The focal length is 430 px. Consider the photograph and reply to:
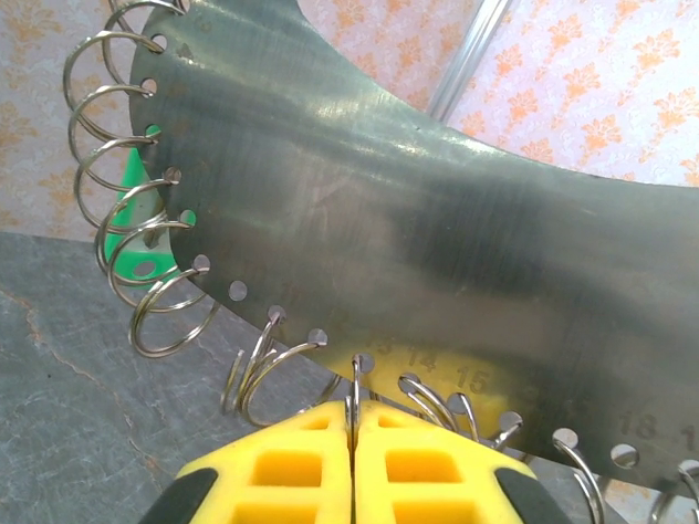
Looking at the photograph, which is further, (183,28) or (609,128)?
(609,128)

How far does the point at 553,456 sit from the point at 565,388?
1.4 centimetres

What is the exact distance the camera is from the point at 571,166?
0.643 m

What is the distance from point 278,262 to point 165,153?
1.32 inches

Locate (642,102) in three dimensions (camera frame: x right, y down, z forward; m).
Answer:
(0.402, -0.219, 0.581)

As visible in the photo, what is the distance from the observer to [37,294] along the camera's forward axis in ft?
1.389

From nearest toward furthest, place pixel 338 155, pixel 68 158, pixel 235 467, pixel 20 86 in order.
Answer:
1. pixel 235 467
2. pixel 338 155
3. pixel 20 86
4. pixel 68 158

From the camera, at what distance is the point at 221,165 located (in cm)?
9.0

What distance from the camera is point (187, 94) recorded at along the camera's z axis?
0.089m

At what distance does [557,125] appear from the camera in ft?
2.186

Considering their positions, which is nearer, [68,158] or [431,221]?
[431,221]

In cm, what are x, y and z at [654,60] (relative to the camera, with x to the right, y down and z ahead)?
(41.5, -27.5, 57.7)

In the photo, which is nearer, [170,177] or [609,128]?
[170,177]

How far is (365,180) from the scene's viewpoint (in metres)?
0.085

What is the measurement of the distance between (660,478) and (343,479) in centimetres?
5.8

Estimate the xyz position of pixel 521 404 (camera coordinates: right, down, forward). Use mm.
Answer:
(33, 27, 82)

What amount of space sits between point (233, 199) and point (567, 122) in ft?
2.296

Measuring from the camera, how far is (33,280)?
0.438 metres

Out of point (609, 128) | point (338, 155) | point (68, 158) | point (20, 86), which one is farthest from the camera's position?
point (609, 128)

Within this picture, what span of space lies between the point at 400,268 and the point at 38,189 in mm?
623

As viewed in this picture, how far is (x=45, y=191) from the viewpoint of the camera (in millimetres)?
554

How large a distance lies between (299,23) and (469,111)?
30.80 inches

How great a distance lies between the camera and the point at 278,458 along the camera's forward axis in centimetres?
7.2
